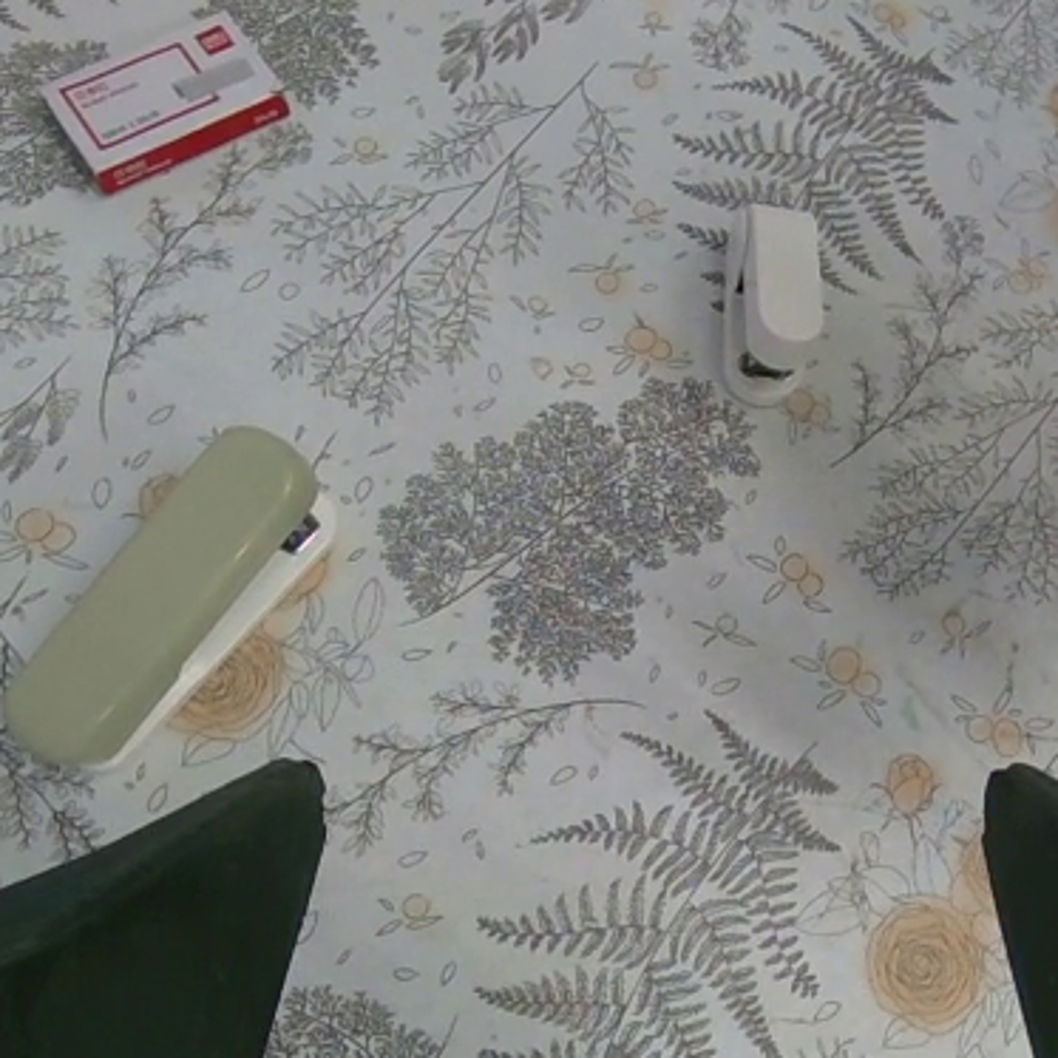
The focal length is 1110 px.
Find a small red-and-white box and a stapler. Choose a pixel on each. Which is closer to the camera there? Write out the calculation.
Small red-and-white box: at (140, 112), depth ≈ 35.8 cm
Stapler: at (248, 517), depth ≈ 29.5 cm
Comparison: 29.5 < 35.8
Closer: stapler
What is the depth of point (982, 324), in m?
0.411
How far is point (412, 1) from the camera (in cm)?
40.1
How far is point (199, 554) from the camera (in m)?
0.293
